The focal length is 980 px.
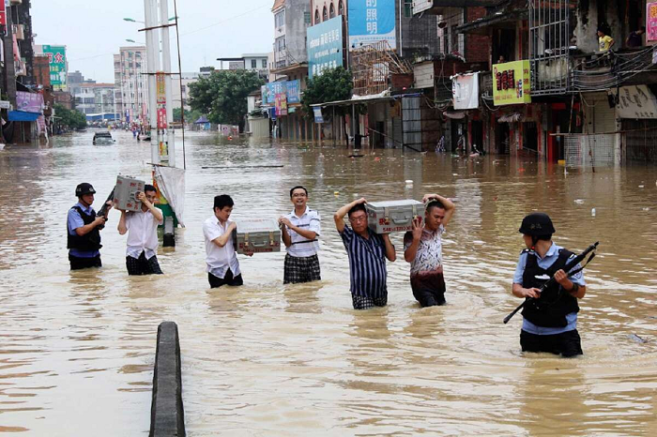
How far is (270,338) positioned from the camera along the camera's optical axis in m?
8.07

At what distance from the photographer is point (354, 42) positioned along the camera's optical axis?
6694cm

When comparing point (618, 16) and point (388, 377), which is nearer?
point (388, 377)

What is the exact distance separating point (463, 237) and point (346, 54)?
56426 mm

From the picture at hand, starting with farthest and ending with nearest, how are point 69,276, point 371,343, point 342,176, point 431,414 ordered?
point 342,176 > point 69,276 > point 371,343 > point 431,414

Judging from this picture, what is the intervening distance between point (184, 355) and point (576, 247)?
7.23 m

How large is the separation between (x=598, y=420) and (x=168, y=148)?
38.8ft

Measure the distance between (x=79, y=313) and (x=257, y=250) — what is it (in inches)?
72.2

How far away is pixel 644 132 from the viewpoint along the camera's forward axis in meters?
30.0

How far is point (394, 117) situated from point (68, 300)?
161ft

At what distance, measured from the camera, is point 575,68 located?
30.7 meters

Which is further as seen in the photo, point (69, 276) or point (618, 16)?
point (618, 16)

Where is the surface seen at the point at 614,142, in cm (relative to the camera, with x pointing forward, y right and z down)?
(3089, 904, -242)

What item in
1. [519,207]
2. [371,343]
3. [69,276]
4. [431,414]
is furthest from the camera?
[519,207]

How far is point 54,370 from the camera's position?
22.9 feet

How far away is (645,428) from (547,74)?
28768 millimetres

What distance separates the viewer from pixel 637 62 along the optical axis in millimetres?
27047

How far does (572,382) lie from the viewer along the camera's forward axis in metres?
6.44

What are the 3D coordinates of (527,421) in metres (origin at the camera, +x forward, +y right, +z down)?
(5.65, 1.15, 1.18)

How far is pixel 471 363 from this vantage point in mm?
7066

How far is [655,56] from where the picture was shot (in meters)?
25.7

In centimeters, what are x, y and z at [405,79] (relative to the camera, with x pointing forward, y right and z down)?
(5091, 404, -727)

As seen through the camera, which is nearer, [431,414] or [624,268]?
[431,414]
